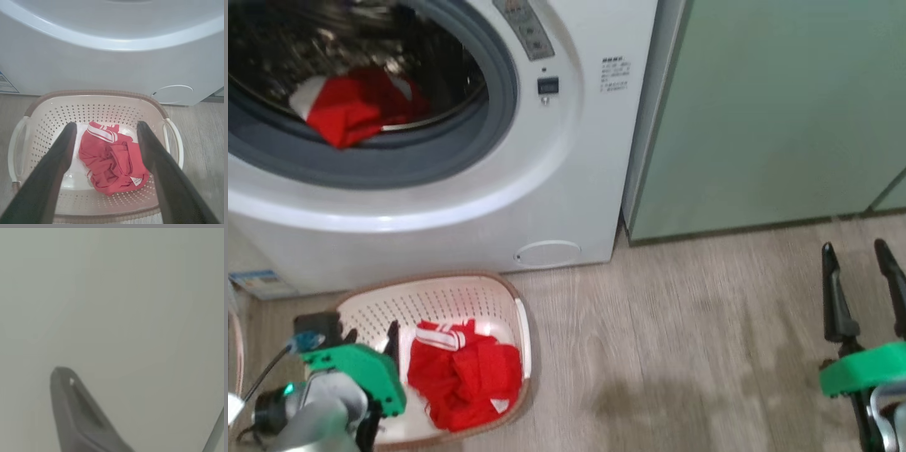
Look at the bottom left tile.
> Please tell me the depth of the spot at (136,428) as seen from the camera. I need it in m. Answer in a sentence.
The camera is separated from the spot at (136,428) by 0.484 m.
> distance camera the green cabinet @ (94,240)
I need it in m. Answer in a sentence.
The green cabinet @ (94,240) has a depth from the camera of 0.338 m.
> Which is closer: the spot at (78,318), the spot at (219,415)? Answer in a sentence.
Comparing the spot at (78,318) and the spot at (219,415), the smaller distance from the camera belongs to the spot at (78,318).
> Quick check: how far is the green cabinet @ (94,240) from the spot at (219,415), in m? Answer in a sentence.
The vector from the green cabinet @ (94,240) to the spot at (219,415) has a length of 0.294 m.
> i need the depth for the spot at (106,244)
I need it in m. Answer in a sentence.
The spot at (106,244) has a depth from the camera of 0.345 m.
